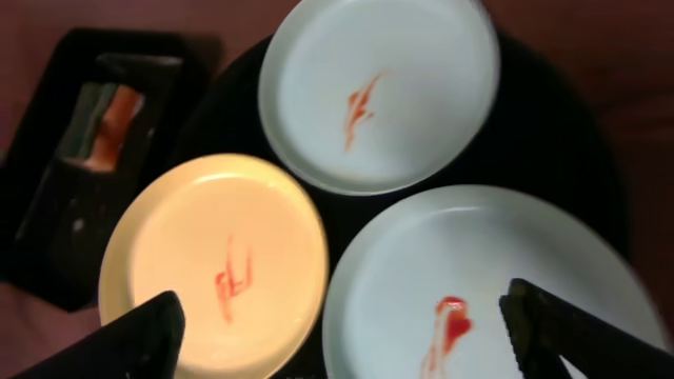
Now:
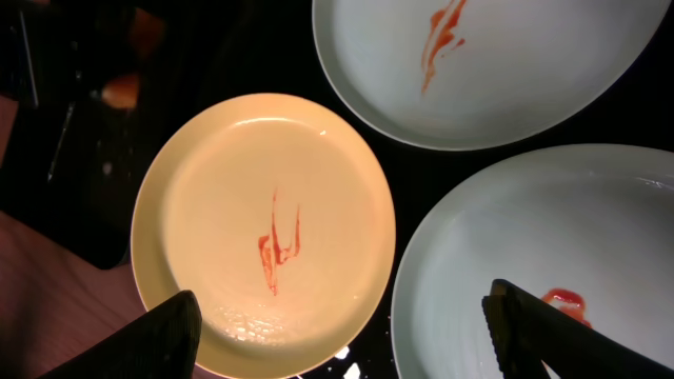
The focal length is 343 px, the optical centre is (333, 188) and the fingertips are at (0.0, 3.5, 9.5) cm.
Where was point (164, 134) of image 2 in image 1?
[136, 190]
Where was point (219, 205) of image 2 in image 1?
[181, 249]
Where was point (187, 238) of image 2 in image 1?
[152, 280]
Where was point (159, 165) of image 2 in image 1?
[128, 219]
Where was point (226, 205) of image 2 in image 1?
[188, 249]
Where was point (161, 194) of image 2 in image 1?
[129, 243]
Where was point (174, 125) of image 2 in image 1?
[144, 183]
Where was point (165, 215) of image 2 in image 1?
[133, 261]
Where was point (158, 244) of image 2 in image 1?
[125, 286]
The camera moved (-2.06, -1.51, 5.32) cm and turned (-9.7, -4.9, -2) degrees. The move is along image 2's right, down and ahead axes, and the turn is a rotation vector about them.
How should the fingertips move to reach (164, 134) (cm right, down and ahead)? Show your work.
Same point in image 1: (136, 190)
Lens distortion: small
Without the rotation = (136, 190) rotated by (9.7, 4.9, 2) degrees = (172, 126)
Disparity in x = 172 - 164 = 8 px, too small to triangulate
Estimated depth ~ 26.5 cm
Right of the camera = (x - centre x) * depth / focal length = (164 - 333) * 26.5 / 343 = -13.1 cm
Down from the camera = (y - centre y) * depth / focal length = (134 - 188) * 26.5 / 343 = -4.2 cm
From the fingertips = (right, down, depth) - fingertips = (-13.1, -4.2, 26.5) - (0.0, 3.5, 9.5) = (-13.1, -7.7, 17.0) cm
Between the fingers? no
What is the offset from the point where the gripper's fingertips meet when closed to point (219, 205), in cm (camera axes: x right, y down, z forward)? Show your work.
Same point in image 1: (181, 249)
Lens distortion: small
Without the rotation = (181, 249) rotated by (9.7, 4.9, 2) degrees = (216, 185)
Disparity in y = 185 - 205 = -20 px
Pixels from centre = 185 - 188 = -3 px
Depth = (focal length * move down - pixels from centre * move ahead) / disparity = (343 * (-1.51) - (-3) * 5.32) / (-20) = (-517.93 - (-15.96)) / (-20) = -501.97 / (-20) = 25.1 cm
Right of the camera = (x - centre x) * depth / focal length = (219 - 333) * 25.1 / 343 = -8.3 cm
Down from the camera = (y - centre y) * depth / focal length = (205 - 188) * 25.1 / 343 = 1.2 cm
From the fingertips = (right, down, depth) - fingertips = (-8.3, 1.2, 25.1) - (0.0, 3.5, 9.5) = (-8.3, -2.3, 15.6) cm
Between the fingers? no
